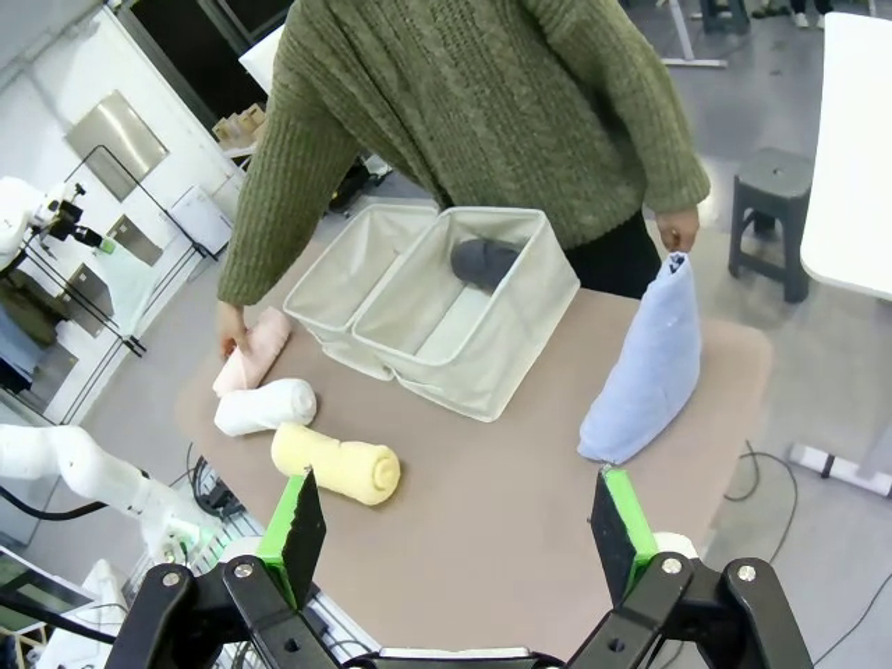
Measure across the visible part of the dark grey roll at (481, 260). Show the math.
Real size ≈ 8.1 cm
Edges: (472, 284), (491, 239)
Size in the image = √((491 − 472)² + (284 − 239)²) = 49 px
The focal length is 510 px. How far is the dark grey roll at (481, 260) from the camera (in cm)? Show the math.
Depth = focal length × real size ÷ size in the image = 510 × 8.1 ÷ 49 = 84.3 cm
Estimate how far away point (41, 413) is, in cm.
317.7
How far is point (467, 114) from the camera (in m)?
0.661
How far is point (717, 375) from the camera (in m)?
0.588
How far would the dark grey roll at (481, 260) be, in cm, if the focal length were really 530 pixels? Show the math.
Depth = focal length × real size ÷ size in the image = 530 × 8.1 ÷ 49 = 87.6 cm
